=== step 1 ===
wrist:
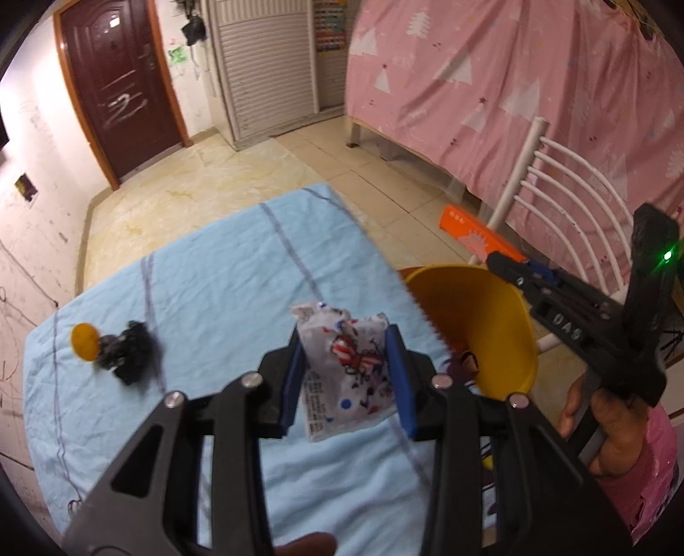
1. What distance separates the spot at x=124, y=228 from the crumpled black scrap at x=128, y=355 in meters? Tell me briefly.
Approximately 1.895 m.
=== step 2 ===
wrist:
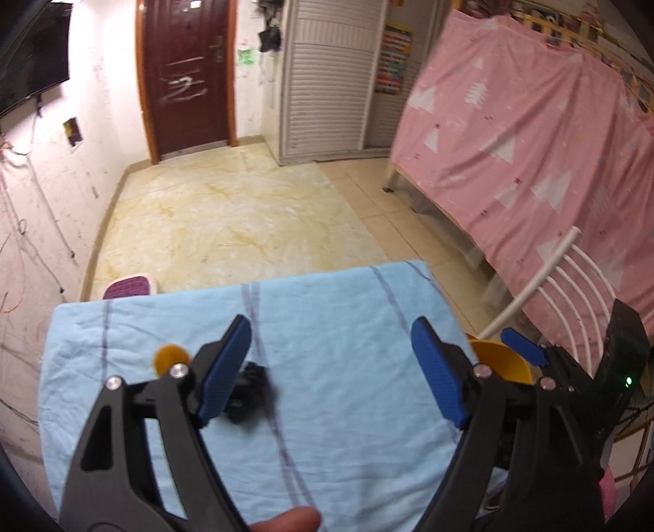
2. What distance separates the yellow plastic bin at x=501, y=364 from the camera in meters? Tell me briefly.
Somewhere near 0.403 m.
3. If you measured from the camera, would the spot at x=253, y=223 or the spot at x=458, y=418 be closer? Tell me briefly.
Closer: the spot at x=458, y=418
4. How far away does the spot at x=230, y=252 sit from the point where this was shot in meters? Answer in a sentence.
The depth is 1.317 m.
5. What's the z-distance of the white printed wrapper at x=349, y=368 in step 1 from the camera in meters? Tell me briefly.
0.099 m, roughly.
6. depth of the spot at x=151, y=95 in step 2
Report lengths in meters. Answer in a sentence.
Its depth is about 1.472 m.
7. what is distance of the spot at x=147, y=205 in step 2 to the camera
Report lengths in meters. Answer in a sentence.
It's roughly 1.508 m from the lens.
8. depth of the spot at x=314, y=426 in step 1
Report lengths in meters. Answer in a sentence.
That's 0.100 m.
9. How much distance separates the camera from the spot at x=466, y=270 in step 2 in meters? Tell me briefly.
Maybe 1.444 m.
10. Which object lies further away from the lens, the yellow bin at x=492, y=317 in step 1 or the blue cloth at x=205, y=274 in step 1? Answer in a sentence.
The yellow bin is further.
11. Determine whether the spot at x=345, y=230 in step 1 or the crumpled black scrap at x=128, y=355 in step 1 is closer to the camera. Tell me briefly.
the crumpled black scrap at x=128, y=355 in step 1
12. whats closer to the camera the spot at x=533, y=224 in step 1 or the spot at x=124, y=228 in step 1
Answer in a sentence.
The spot at x=533, y=224 in step 1 is closer.
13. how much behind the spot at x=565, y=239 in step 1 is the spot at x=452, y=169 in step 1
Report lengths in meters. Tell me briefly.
0.823 m, approximately.
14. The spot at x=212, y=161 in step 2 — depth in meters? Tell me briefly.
Roughly 1.990 m from the viewpoint.
